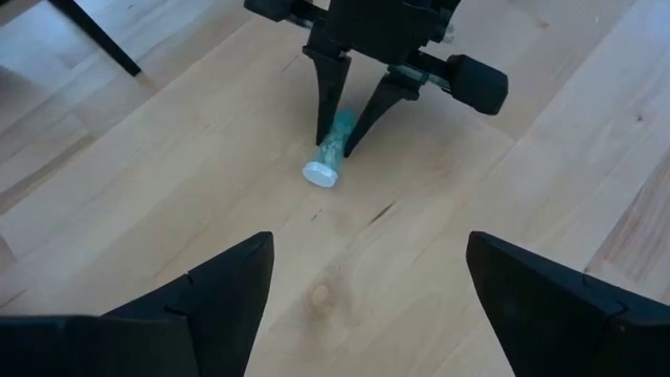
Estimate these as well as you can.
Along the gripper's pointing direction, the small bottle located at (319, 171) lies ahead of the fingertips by 15.4 centimetres.
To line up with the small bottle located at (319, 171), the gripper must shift left.
